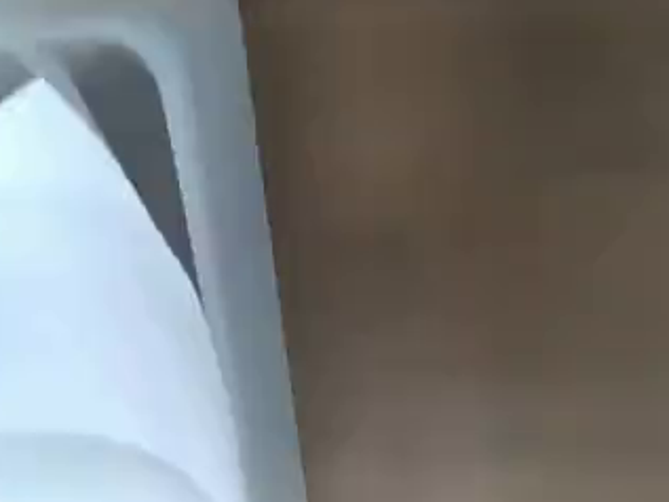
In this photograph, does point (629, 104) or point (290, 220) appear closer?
point (629, 104)

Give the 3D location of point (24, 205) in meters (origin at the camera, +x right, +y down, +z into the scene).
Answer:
(-0.114, -0.017, 0.298)

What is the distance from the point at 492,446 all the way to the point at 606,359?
0.062 meters

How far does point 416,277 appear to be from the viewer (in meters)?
0.301

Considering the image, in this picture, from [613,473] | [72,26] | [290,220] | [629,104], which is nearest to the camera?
[72,26]

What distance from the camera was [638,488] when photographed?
349 mm

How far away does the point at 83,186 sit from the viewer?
29.1 cm

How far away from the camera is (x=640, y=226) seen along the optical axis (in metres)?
0.284

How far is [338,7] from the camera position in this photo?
0.830 ft

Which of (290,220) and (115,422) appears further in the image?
(115,422)

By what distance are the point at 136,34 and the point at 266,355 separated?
0.130m

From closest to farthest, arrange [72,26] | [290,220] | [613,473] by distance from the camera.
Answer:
[72,26] → [290,220] → [613,473]

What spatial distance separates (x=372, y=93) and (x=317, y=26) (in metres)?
0.027

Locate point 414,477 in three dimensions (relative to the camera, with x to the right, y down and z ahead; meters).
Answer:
(0.036, 0.101, 0.358)

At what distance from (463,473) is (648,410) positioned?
8.1 centimetres

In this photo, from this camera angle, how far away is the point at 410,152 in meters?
0.276

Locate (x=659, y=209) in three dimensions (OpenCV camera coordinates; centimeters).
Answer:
(10.7, -1.3, 28.0)

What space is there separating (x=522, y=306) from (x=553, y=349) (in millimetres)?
24

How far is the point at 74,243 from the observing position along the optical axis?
0.305 m

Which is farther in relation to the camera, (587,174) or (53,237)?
(53,237)

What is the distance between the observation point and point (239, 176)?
235mm

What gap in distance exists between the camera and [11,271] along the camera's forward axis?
315 millimetres

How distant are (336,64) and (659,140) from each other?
0.340 ft
